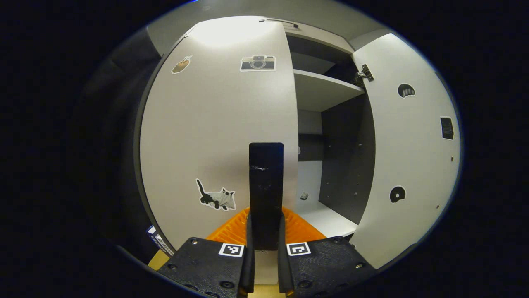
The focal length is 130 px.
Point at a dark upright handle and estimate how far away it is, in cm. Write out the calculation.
Location: (266, 186)
Opposite edges: (249, 197), (282, 197)
Size in the image = 282 - 249 = 33 px
Actual size ≈ 2.9 cm
Depth = focal length * actual size / size in the image = 130 * 2.9 / 33 = 11.4 cm
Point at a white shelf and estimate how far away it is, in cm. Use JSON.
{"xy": [324, 89], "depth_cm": 28.9}
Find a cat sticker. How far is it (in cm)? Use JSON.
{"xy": [217, 198], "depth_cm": 16.3}
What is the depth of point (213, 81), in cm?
15.6
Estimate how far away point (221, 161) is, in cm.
15.8
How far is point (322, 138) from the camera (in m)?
0.510
